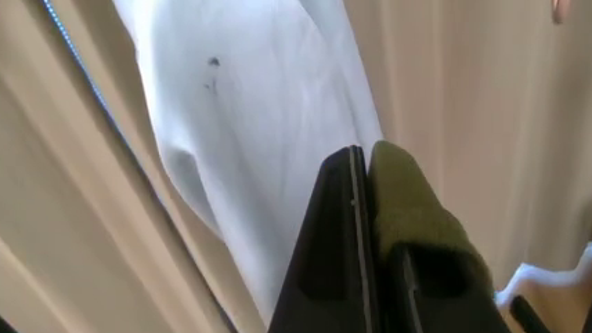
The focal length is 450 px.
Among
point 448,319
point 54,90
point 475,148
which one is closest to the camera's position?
point 448,319

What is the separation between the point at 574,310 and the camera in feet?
2.928

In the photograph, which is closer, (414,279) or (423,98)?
(414,279)

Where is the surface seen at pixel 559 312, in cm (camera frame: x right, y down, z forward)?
(55.5, 30.9, 89.8)

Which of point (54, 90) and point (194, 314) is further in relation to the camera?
point (194, 314)

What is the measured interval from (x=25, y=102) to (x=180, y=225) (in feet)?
0.821

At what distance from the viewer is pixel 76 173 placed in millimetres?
649

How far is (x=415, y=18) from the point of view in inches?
23.22

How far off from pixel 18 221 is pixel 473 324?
716 millimetres

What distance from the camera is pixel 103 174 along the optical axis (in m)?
0.629

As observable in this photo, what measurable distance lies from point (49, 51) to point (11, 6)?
2.06 inches

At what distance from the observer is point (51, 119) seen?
23.14 inches

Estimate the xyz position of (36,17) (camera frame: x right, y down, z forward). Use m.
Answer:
(-0.267, -0.155, 0.495)

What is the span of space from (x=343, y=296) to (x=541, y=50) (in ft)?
2.237

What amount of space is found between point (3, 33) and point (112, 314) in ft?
1.632

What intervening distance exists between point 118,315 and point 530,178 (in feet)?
2.530

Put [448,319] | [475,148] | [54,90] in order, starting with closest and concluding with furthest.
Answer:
[448,319]
[54,90]
[475,148]

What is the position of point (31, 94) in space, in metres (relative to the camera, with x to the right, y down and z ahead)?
(-0.317, -0.086, 0.572)

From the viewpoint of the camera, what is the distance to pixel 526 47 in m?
0.632

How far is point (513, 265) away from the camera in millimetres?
908

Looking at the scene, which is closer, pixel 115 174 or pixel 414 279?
pixel 414 279

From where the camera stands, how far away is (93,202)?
27.10 inches

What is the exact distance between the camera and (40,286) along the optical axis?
71.0 centimetres
